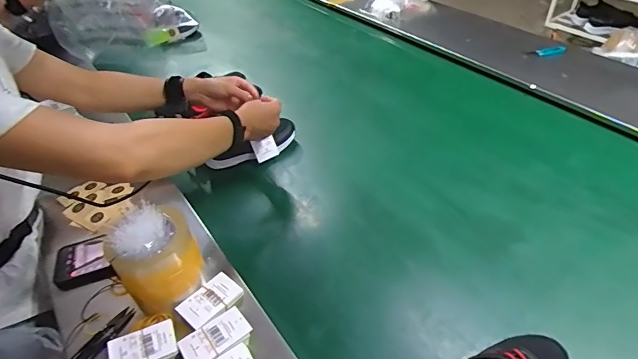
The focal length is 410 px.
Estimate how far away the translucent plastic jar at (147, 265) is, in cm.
56.0
